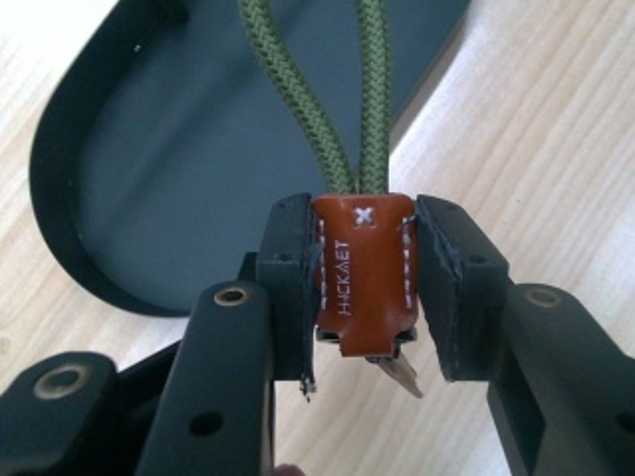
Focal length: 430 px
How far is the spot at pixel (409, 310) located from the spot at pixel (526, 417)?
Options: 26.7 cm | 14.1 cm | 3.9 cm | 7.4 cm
3.9 cm
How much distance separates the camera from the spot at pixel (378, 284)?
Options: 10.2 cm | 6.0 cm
10.2 cm
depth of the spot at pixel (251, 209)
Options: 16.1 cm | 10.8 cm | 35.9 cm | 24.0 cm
24.0 cm
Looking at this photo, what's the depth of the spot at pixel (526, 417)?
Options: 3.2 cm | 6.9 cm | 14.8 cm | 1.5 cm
6.9 cm
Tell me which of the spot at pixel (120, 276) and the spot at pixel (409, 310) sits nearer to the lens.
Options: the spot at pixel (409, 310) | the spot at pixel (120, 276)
the spot at pixel (409, 310)
